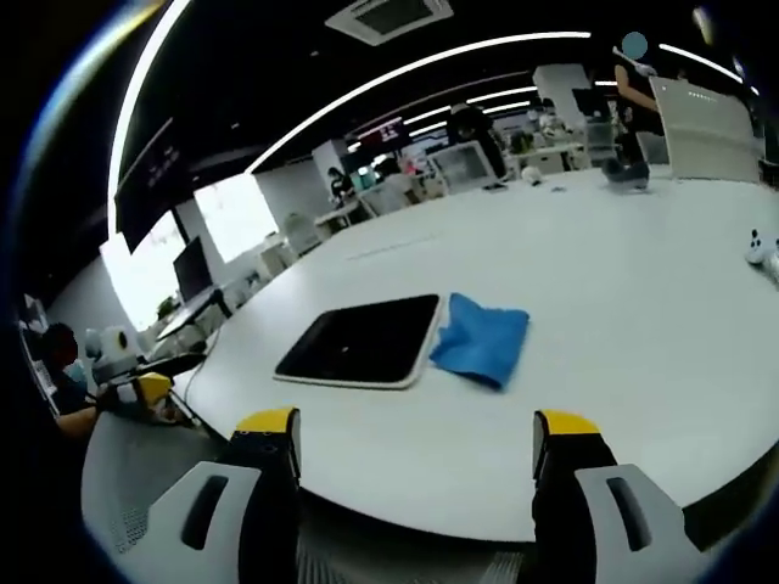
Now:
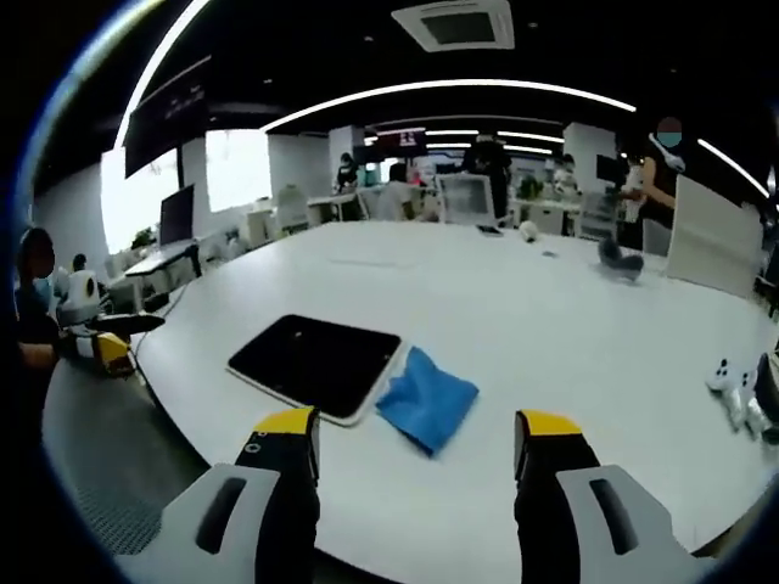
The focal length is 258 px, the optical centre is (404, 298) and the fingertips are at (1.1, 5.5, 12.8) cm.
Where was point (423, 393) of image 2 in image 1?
[474, 332]
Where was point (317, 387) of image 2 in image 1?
[367, 363]
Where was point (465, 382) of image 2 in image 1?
[514, 311]
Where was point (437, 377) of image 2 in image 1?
[484, 316]
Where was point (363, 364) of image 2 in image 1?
[408, 329]
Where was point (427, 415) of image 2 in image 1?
[484, 350]
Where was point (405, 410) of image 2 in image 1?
[460, 353]
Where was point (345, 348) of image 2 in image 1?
[386, 321]
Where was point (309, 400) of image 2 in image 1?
[362, 377]
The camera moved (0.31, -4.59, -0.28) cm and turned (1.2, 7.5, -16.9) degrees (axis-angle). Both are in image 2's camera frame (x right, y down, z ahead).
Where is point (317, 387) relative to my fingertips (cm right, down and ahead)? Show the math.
In image 1: (367, 363)
Lens distortion: too large to triangulate
Depth ≈ 27.5 cm
Right of the camera ≈ -10.2 cm
Down from the camera ≈ 10.4 cm
From the fingertips = (right, down, depth) - fingertips = (-10.2, 10.4, 27.5) - (1.1, 5.5, 12.8) = (-11.3, 4.9, 14.7) cm
Between the fingers? no
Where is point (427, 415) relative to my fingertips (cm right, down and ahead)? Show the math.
In image 1: (484, 350)
Lens distortion: too large to triangulate
Depth ≈ 22.5 cm
Right of the camera ≈ 2.2 cm
Down from the camera ≈ 11.1 cm
From the fingertips = (right, down, depth) - fingertips = (2.2, 11.1, 22.5) - (1.1, 5.5, 12.8) = (1.1, 5.6, 9.7) cm
Between the fingers? no
